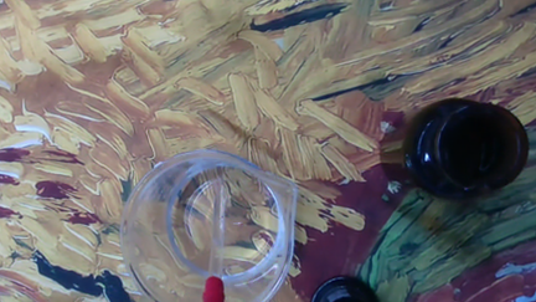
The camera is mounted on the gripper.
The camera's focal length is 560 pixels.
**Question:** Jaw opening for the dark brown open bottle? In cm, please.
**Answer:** 6.0 cm

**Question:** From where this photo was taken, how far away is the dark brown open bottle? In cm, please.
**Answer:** 27.1 cm

